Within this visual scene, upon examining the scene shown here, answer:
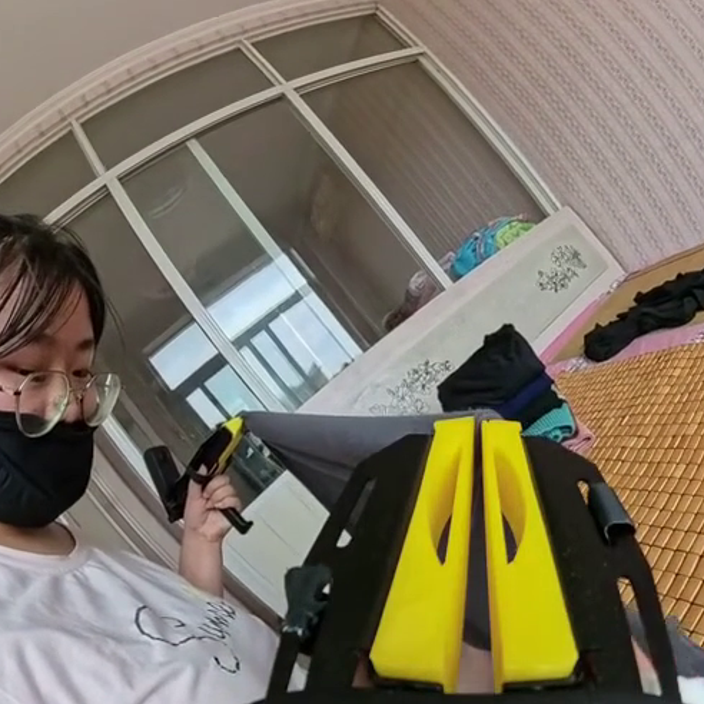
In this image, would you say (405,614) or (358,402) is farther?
(358,402)

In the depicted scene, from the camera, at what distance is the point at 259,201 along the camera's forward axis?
176.3 cm

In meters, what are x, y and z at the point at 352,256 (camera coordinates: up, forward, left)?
(0.431, 1.837, 0.008)

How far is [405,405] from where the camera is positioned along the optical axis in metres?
1.55

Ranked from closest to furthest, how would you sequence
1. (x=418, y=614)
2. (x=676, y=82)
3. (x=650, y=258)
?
1. (x=418, y=614)
2. (x=676, y=82)
3. (x=650, y=258)

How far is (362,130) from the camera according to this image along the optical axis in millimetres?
1994

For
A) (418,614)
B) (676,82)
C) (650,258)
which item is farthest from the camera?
(650,258)

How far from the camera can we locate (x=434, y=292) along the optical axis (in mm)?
1835

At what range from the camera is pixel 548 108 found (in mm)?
1779

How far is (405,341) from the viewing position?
5.444 ft

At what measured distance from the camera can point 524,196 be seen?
2.16 metres

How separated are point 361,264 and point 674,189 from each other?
1.57 meters

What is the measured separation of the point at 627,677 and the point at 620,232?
2390 mm

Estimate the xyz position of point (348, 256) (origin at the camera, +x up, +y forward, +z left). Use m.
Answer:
(0.429, 1.833, 0.027)

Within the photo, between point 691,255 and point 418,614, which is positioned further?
point 691,255

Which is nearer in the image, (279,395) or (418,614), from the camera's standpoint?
(418,614)

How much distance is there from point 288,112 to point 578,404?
186.7 cm

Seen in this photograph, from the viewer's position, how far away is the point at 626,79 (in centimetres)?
135.4

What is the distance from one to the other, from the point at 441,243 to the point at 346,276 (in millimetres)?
607

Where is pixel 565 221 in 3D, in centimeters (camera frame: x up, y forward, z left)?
(77.6, 197.1, -113.5)

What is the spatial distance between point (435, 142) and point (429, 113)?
200mm

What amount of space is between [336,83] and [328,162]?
0.54m

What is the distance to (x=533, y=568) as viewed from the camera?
60mm
